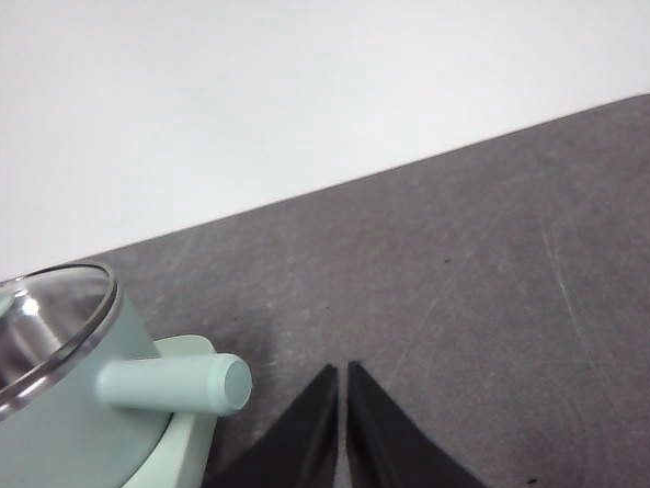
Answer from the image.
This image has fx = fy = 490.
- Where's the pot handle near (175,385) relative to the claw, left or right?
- Left
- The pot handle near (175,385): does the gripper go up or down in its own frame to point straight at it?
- Down
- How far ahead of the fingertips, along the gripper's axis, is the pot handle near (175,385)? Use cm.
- 11.2 centimetres
